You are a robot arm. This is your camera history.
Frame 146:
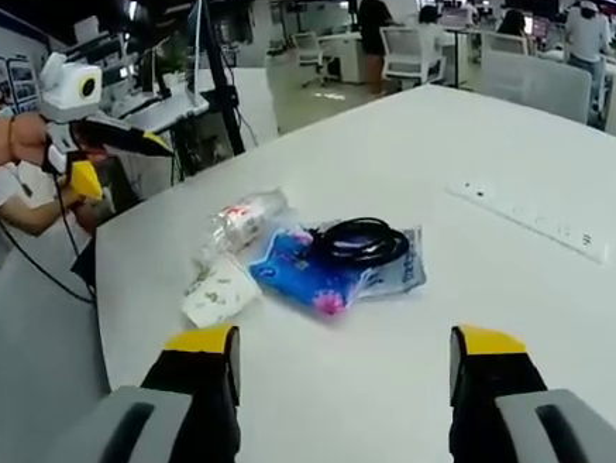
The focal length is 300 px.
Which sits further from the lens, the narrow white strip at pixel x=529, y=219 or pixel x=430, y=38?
Pixel x=430, y=38.
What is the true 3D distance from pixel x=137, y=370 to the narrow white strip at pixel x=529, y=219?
57 cm.
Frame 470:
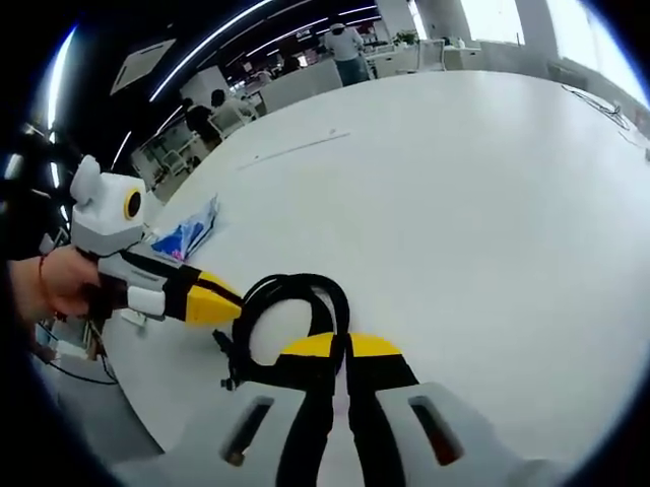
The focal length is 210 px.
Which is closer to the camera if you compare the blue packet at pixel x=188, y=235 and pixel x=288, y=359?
Pixel x=288, y=359.
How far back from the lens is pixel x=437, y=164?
23 cm.
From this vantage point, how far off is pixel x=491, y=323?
11 cm.
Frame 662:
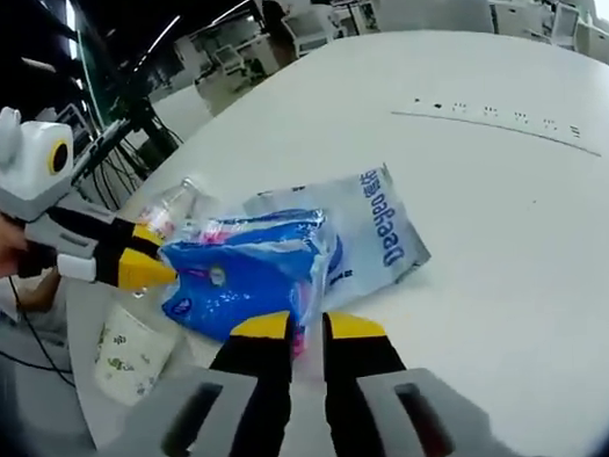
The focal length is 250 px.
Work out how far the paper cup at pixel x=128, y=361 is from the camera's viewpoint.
12 cm.
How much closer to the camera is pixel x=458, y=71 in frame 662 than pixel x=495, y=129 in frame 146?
32 cm.
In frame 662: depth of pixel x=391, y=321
14 cm.
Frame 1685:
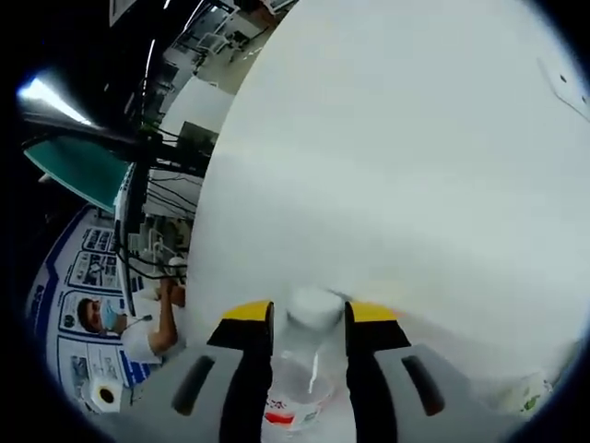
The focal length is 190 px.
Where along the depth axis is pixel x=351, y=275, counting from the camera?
12 cm.
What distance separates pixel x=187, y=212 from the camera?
144 cm.
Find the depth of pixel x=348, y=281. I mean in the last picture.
13 cm.
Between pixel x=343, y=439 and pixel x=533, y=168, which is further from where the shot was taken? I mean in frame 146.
Pixel x=533, y=168.
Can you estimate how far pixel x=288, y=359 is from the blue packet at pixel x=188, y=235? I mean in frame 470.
32 cm.
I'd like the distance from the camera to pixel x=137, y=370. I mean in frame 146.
29 cm.
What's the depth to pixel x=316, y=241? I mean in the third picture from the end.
22 cm.
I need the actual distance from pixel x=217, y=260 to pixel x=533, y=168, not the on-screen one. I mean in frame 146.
57 cm.
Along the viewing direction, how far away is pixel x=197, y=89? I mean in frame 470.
350 cm.
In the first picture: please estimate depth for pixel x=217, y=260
33 cm.
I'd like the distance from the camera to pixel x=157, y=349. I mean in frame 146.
31 cm.
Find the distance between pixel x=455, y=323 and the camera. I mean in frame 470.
12 cm.
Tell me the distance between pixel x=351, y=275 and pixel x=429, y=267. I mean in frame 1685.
5 cm.
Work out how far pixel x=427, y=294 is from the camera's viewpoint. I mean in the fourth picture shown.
9 cm.
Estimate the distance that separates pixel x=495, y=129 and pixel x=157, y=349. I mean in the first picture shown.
82 cm.
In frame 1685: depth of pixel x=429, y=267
9 cm.
